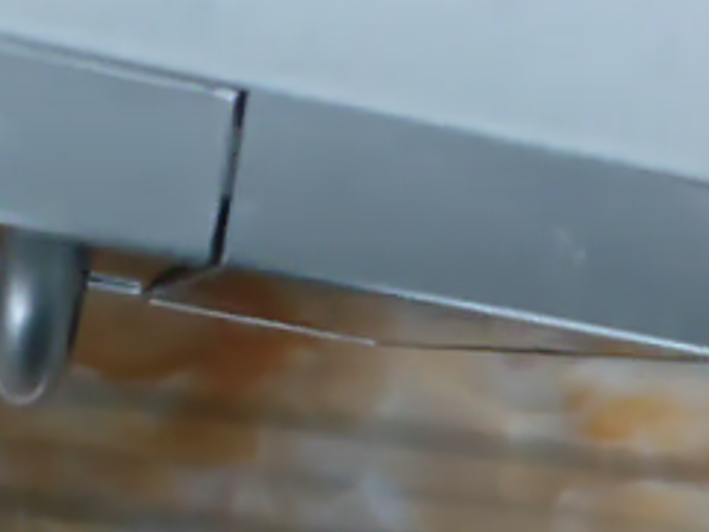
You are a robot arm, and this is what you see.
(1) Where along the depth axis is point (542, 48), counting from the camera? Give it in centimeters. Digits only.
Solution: 19.6
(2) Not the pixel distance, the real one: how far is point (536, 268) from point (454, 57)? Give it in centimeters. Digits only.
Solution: 3.3
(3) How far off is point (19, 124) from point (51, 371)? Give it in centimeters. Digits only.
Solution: 6.4
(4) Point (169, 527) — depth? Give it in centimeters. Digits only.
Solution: 45.0
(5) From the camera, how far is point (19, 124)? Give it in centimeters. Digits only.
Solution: 18.2
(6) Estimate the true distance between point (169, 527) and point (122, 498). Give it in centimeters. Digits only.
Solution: 1.9
